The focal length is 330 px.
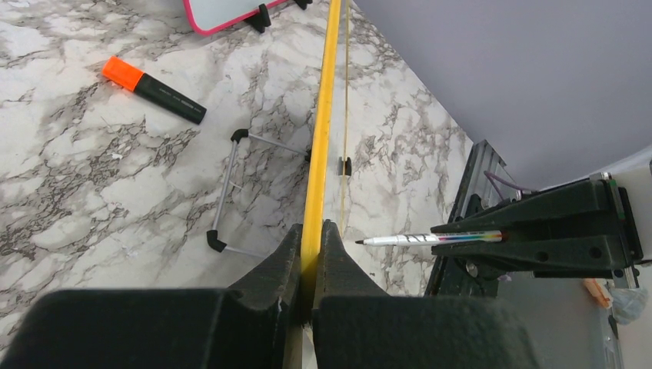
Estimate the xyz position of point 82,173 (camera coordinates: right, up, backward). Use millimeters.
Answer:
(-223, 14, -297)

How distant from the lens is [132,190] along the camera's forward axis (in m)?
0.316

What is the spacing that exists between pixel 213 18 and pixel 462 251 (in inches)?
15.92

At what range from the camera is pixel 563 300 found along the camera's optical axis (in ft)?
2.440

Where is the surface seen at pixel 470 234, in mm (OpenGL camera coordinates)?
(121, -39, -282)

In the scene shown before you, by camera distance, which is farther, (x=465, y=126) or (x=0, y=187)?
(x=465, y=126)

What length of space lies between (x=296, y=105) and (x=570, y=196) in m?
0.368

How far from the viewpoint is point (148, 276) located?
0.967 feet

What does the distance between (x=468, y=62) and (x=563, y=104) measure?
221 mm

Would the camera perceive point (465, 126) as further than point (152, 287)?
Yes

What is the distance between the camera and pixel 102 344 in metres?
0.031

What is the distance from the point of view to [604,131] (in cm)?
70.4

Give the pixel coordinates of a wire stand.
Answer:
(225, 187)

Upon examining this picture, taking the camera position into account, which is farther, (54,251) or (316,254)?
(54,251)

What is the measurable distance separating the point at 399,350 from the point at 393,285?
0.457 m

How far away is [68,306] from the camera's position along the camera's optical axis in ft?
0.110

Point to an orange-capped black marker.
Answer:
[154,89]

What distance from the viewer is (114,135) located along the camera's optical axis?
32.6 cm

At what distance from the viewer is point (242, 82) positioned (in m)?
0.453
